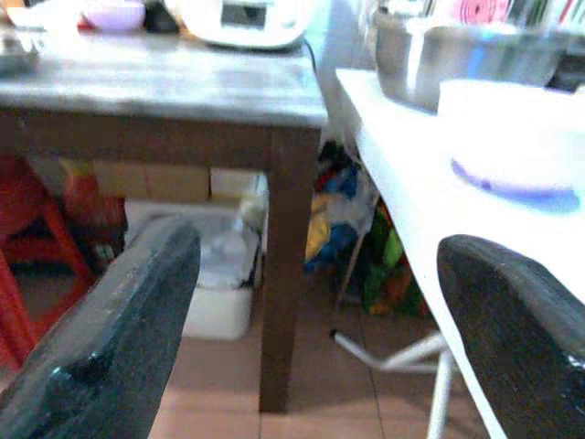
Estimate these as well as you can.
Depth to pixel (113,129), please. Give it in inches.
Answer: ~18.0 in.
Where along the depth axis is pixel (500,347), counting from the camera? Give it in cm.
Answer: ~7.4 cm.
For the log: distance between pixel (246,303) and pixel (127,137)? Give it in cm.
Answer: ~59.0 cm.
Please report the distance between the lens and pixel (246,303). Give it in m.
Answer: ~0.952 m.
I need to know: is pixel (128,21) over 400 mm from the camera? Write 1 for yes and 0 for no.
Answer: 1
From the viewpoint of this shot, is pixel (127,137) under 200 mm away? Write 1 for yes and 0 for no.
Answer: 0
